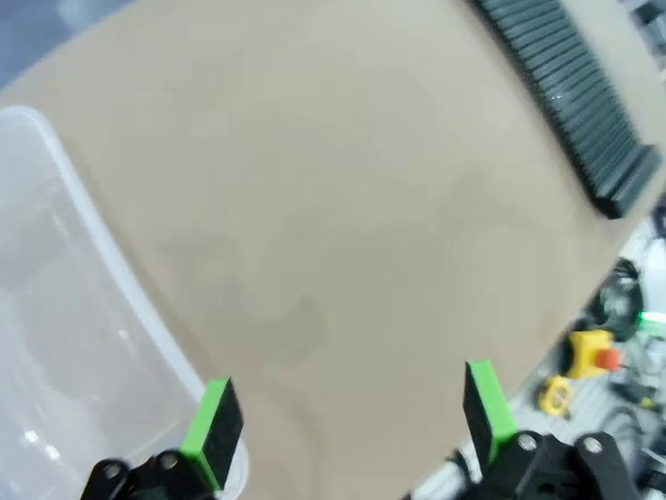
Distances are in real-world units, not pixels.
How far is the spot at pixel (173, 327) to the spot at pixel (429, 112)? 34.1 cm
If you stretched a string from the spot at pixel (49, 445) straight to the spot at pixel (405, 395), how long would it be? 35.9 cm
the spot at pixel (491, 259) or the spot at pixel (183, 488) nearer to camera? the spot at pixel (183, 488)
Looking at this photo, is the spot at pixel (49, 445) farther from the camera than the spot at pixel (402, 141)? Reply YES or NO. NO
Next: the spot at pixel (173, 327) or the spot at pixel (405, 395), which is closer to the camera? the spot at pixel (173, 327)
